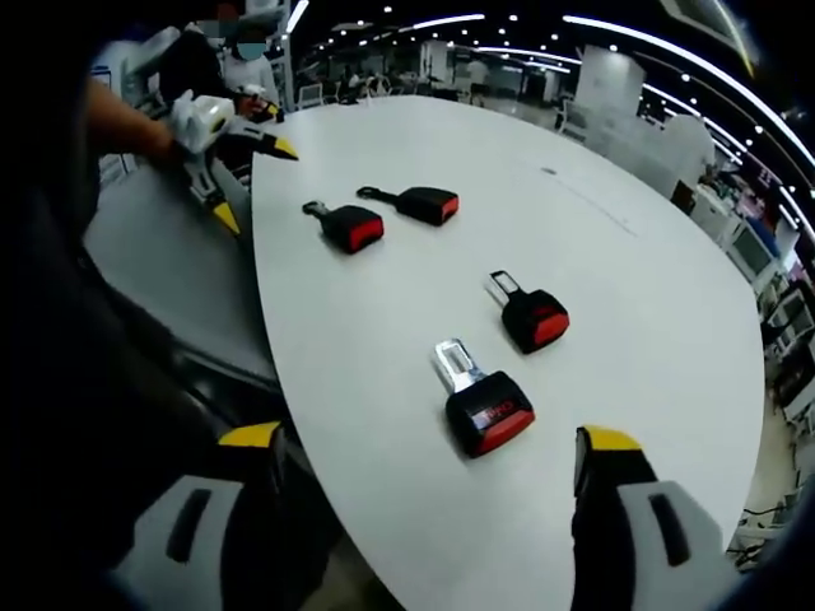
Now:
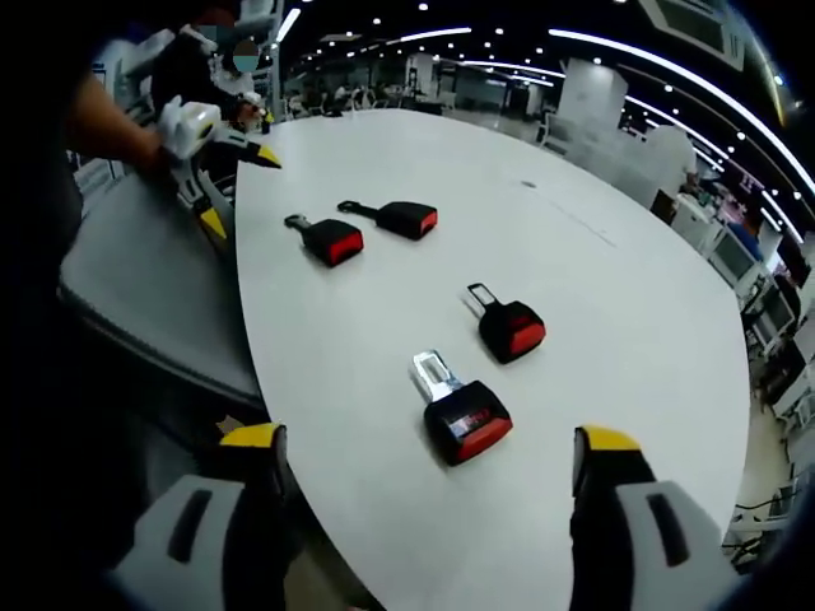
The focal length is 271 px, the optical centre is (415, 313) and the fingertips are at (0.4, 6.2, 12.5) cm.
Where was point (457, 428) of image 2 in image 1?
[480, 420]
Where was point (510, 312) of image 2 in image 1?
[533, 301]
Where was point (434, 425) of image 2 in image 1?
[456, 417]
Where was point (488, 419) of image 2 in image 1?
[511, 411]
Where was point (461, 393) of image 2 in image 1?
[484, 384]
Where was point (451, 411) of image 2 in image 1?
[473, 403]
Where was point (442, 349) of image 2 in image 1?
[465, 338]
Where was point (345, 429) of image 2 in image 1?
[365, 419]
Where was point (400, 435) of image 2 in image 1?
[421, 427]
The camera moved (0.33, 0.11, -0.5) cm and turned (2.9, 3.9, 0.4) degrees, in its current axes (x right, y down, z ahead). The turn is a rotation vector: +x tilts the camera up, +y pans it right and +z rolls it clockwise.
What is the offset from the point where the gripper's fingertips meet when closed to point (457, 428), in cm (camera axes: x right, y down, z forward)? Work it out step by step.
In image 1: (480, 420)
Lens distortion: small
Without the rotation = (480, 420) rotated by (-2.9, -3.9, -0.4) degrees = (463, 434)
Disparity in x = 463 − 457 = 6 px, too small to triangulate
Depth by eye ≈ 15.7 cm
Right of the camera ≈ 2.7 cm
Down from the camera ≈ 7.2 cm
Offset = (right, down, depth) − fingertips = (2.7, 7.2, 15.7) − (0.4, 6.2, 12.5) = (2.3, 1.0, 3.2) cm
Between the fingers? no
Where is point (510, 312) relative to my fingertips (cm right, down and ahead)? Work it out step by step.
In image 1: (533, 301)
Lens distortion: small
Without the rotation = (533, 301) rotated by (-2.9, -3.9, -0.4) degrees = (512, 314)
Disparity in x = 512 − 510 = 2 px, too small to triangulate
Depth by eye ≈ 22.8 cm
Right of the camera ≈ 8.3 cm
Down from the camera ≈ 0.0 cm
Offset = (right, down, depth) − fingertips = (8.3, 0.0, 22.8) − (0.4, 6.2, 12.5) = (7.9, -6.2, 10.3) cm
Between the fingers? no
